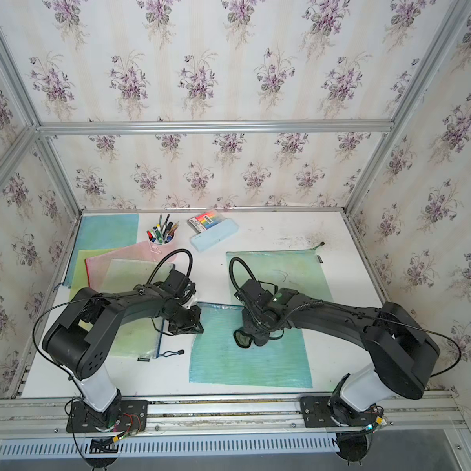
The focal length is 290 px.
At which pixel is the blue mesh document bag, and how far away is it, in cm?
(94, 232), 116.0 cm
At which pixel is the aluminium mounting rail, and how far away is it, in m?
(419, 415), 0.762 m
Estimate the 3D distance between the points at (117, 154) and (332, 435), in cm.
110.1
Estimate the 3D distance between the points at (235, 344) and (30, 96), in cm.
99.3
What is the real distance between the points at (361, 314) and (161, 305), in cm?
41.8
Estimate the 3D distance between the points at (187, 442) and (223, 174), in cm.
89.6
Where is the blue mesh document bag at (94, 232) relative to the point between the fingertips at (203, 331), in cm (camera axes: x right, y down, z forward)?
-44.2, -31.2, 26.9
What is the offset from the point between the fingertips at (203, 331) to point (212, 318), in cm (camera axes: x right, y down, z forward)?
2.7, -3.3, 2.5
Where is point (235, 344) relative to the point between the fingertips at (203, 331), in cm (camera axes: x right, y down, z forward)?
9.7, 3.4, -2.1
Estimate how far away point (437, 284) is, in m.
0.85
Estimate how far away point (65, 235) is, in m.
1.18
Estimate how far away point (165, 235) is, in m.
1.01
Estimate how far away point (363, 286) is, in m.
1.02
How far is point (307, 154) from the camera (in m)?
1.09
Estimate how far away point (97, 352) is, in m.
0.47
